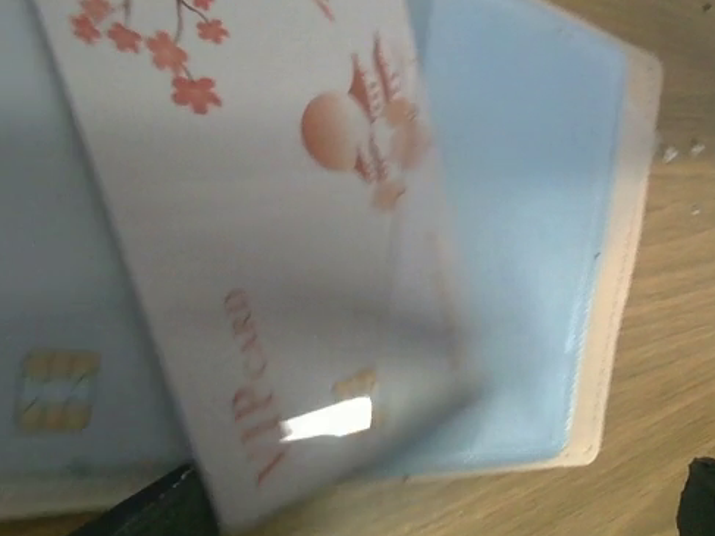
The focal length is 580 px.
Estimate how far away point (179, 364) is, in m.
0.087
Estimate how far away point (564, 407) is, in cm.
14.0
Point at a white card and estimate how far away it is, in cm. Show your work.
Position in the image: (238, 75)
Edge pixels: (121, 241), (430, 133)
Span in the image = sqrt((430 - 121)^2 + (241 - 133)^2) = 327 px
Real span ≈ 5.4 cm
Distance = focal length * real span / span in the image = 580 * 5.4 / 327 = 9.6 cm
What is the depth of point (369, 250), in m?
0.104
